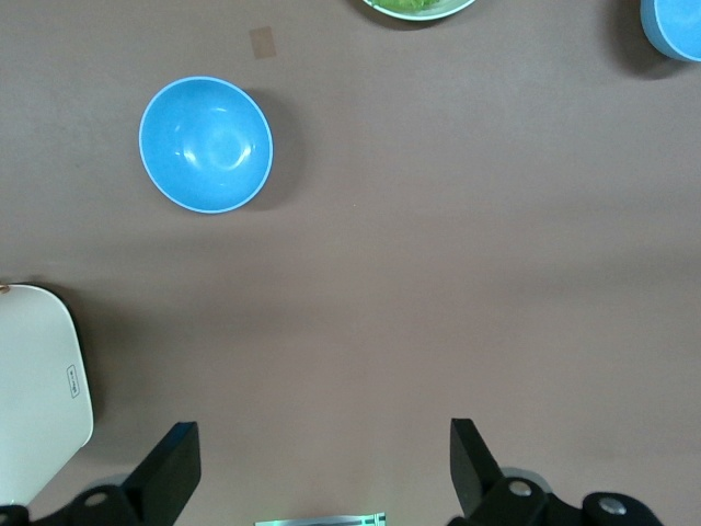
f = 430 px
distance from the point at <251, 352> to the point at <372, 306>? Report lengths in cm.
16.9
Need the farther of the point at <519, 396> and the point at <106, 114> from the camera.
point at <519, 396>
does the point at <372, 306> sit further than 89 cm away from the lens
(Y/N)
N.
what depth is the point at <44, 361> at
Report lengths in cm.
46.2
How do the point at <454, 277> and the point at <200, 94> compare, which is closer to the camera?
point at <200, 94>
